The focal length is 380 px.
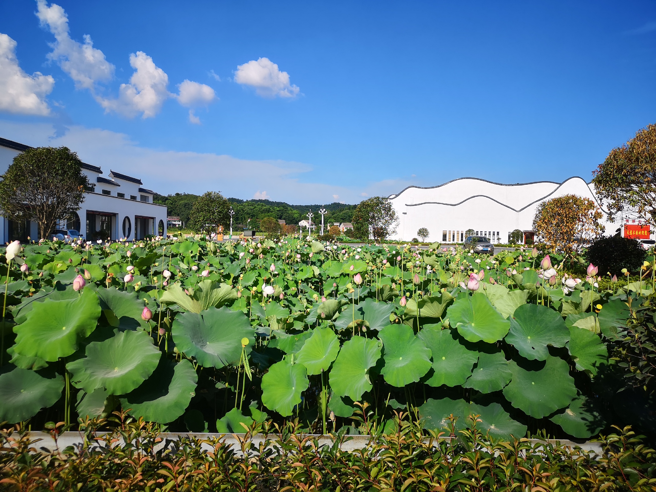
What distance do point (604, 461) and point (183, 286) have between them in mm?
3395

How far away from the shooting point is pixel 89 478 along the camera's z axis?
116cm

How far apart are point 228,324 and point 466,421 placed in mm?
1156

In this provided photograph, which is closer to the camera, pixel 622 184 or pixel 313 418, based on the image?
pixel 313 418

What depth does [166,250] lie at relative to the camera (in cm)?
646

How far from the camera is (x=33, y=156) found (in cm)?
1692

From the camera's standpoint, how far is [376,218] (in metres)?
34.7

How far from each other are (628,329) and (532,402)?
50cm

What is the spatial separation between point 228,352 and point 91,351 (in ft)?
1.75

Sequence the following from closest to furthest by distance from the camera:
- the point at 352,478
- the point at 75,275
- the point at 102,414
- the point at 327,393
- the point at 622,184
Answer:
the point at 352,478, the point at 102,414, the point at 327,393, the point at 75,275, the point at 622,184

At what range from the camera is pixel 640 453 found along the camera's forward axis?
133cm

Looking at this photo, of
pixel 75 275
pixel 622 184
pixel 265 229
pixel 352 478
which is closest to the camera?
pixel 352 478

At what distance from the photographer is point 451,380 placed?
5.49 ft

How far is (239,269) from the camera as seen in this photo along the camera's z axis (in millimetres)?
4742

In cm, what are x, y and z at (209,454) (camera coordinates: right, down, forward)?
(-42, 73, 133)

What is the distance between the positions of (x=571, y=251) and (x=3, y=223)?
24.1 meters

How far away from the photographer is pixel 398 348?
183cm

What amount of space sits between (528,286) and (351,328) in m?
1.57

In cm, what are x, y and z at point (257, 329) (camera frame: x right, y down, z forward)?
(-43, 51, 230)

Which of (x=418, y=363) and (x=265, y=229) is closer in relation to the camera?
(x=418, y=363)

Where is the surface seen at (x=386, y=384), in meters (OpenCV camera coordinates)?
(0.30, 0.70, 1.92)

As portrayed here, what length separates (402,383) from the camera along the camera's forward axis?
161cm
